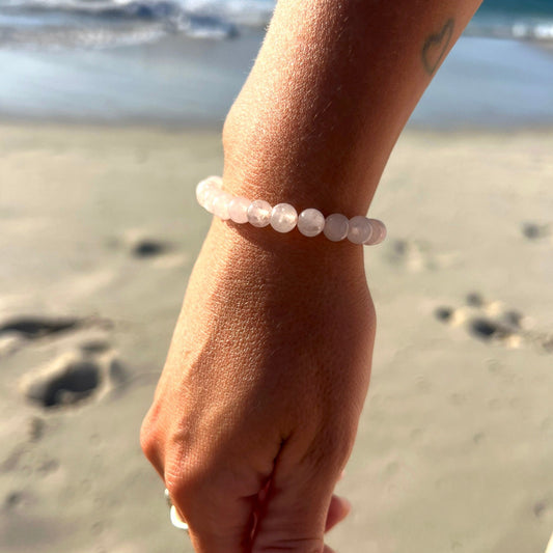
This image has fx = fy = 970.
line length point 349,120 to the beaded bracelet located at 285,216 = 3.8 centimetres
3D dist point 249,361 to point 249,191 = 5.8 centimetres
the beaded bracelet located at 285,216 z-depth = 31.8 centimetres
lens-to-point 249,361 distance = 32.9 centimetres
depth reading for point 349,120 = 31.8 centimetres
